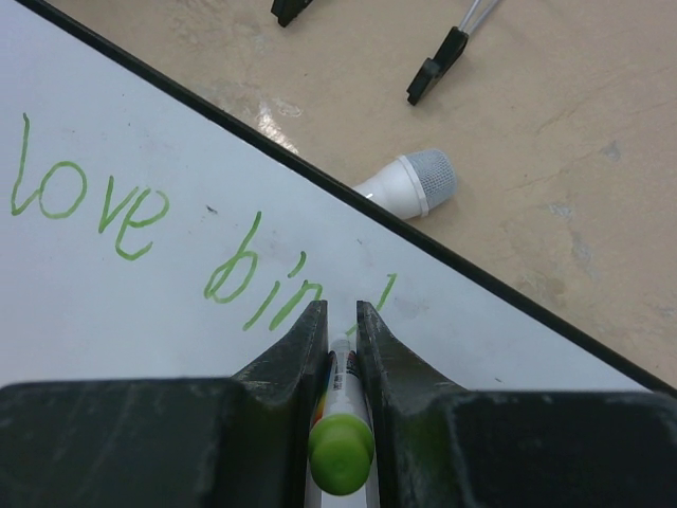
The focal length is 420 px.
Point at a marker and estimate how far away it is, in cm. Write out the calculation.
Position in the image: (342, 438)
Opposite edges: (315, 414), (367, 414)
Span in the image = 367 - 315 = 52 px
True span: about 1.0 cm
Distance = focal length * true span / span in the image = 420 * 1.0 / 52 = 8.1 cm
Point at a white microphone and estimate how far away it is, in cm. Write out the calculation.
Position in the image: (417, 182)
Opposite edges: (392, 162), (427, 213)
Span in the image = sqrt((427 - 392)^2 + (213 - 162)^2) = 62 px
True span: about 4.7 cm
Distance = focal length * true span / span in the image = 420 * 4.7 / 62 = 31.8 cm
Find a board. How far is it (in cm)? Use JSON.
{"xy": [170, 240], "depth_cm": 19.0}
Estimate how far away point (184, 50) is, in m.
0.391
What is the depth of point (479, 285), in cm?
17.5
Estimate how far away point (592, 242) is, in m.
0.326
